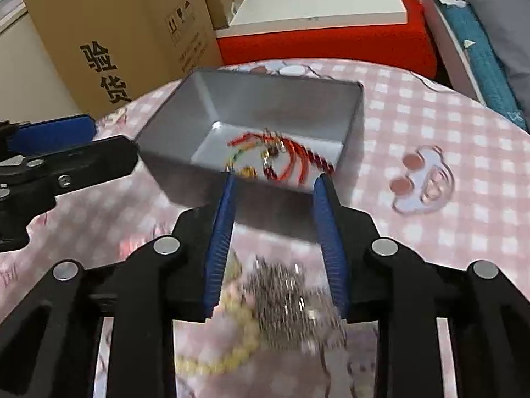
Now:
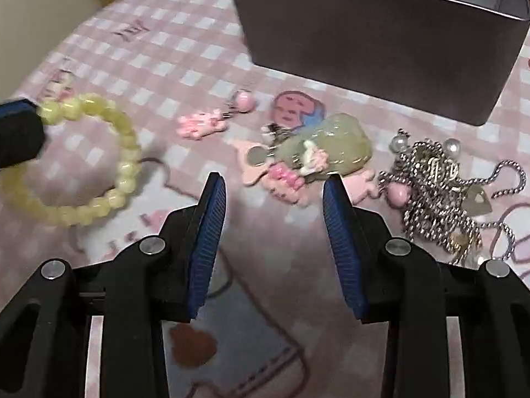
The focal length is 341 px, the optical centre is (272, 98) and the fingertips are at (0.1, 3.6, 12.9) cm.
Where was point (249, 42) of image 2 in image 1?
[161, 189]
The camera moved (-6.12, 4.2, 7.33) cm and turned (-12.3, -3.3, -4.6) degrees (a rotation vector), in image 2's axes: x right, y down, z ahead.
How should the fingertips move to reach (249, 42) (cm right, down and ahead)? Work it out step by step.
Match in image 1: (161, 189)
Lens distortion: too large to triangulate
Depth by eye ≈ 18.8 cm
Right of the camera = (x − centre x) × depth ÷ focal length = (249 − 272) × 18.8 ÷ 341 = -1.3 cm
Down from the camera = (y − centre y) × depth ÷ focal length = (42 − 98) × 18.8 ÷ 341 = -3.1 cm
Offset = (right, down, depth) − fingertips = (-1.3, -3.1, 18.8) − (0.1, 3.6, 12.9) = (-1.4, -6.7, 5.9) cm
Between the fingers? no
